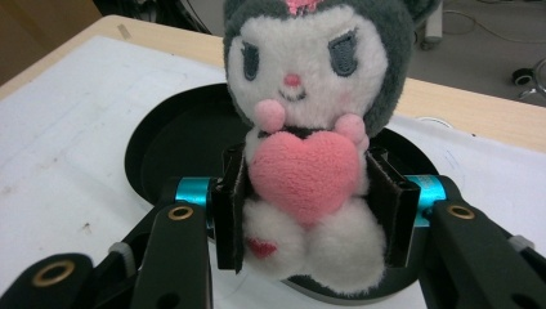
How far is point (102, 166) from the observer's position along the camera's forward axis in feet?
1.018

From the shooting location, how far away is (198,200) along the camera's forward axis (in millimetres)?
80

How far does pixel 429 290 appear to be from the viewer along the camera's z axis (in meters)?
0.072

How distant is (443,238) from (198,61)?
1.298 ft

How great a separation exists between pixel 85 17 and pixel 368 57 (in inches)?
82.12

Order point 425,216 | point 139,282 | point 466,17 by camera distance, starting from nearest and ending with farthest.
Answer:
point 139,282
point 425,216
point 466,17

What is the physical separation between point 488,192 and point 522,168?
0.134 ft

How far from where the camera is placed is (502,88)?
109.3 centimetres

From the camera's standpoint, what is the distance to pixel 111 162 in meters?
0.311

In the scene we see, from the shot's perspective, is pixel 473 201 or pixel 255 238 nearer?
pixel 255 238

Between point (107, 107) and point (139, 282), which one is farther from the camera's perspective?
point (107, 107)

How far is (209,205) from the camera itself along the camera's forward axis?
7.9cm

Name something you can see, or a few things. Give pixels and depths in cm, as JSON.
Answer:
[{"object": "plush toy", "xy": [312, 138], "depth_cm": 8.2}]

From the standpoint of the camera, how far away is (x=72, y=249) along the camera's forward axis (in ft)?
0.839

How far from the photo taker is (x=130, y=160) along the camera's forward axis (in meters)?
0.278

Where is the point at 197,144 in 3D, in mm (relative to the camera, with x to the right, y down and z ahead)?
(-81, -11, 306)

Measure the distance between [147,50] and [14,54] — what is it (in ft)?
5.191

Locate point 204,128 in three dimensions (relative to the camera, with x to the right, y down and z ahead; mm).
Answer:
(-77, -31, 319)
